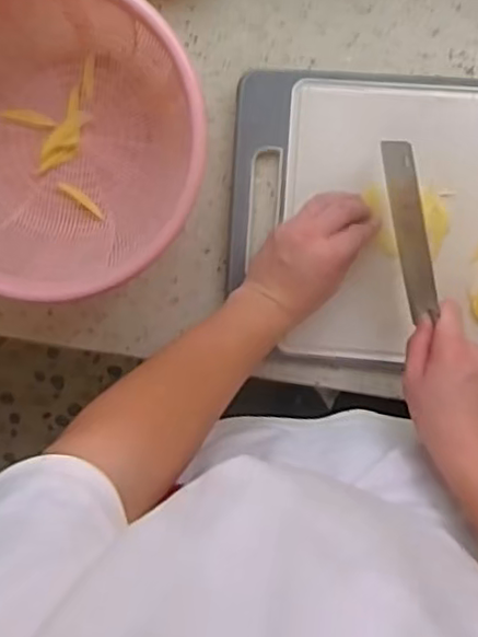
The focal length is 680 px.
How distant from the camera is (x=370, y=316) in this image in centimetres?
69.1

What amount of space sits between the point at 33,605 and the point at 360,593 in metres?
0.151

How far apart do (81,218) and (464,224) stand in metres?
0.381

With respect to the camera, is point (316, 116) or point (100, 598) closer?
point (100, 598)

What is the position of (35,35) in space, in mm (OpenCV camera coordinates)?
(-200, -279, 627)

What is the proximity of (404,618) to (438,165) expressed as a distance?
42.3cm

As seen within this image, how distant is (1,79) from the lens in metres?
0.646

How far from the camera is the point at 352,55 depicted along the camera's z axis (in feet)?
2.074

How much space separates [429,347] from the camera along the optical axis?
0.587 meters

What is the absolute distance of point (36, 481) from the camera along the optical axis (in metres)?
0.408

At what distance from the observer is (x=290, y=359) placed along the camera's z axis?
715 millimetres

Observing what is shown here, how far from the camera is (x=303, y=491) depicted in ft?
1.503

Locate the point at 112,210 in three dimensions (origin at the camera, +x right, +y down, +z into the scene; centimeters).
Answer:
(-13.0, -11.4, 69.0)

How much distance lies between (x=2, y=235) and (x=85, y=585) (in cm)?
41.8

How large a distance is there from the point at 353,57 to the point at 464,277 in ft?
0.777

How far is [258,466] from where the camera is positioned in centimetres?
49.0

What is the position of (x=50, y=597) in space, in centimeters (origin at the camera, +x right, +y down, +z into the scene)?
(-8.5, 11.9, 33.9)

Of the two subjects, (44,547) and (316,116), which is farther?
(316,116)

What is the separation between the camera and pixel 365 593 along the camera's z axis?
363mm

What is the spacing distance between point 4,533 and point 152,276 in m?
0.377
